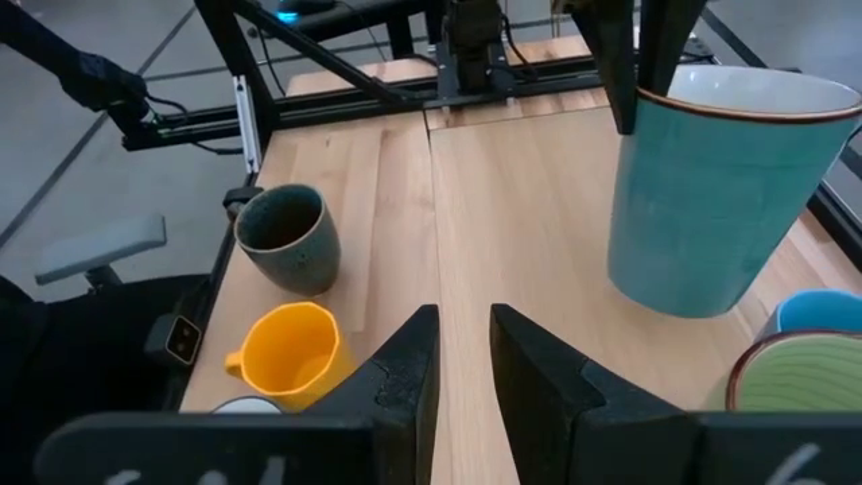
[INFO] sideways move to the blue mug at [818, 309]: 310 millimeters right
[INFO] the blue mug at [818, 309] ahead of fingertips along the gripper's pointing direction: 219 millimeters
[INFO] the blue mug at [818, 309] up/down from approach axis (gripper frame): 118 millimeters down
